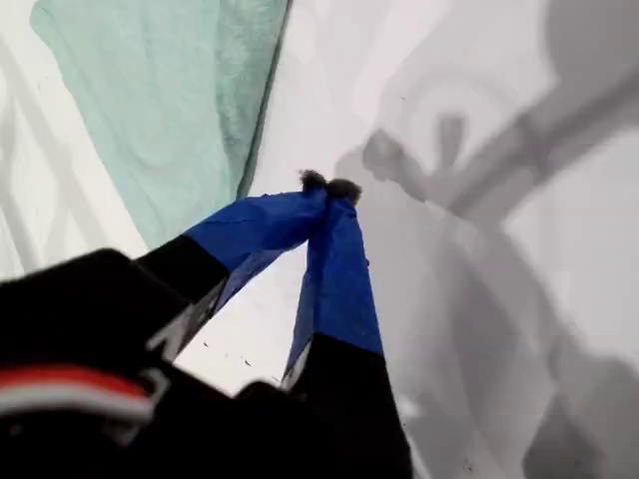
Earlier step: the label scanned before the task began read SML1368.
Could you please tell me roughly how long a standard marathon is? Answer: About 42.2 kilometres
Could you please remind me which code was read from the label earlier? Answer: The code read from the label was SML1368.
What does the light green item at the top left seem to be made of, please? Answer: Soft fabric
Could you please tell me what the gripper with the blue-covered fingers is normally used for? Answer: It is normally used for grasping and moving objects.
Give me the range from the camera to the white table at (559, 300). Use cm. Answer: About 14.6 cm
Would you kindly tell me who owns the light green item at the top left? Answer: I can't tell from the photo.
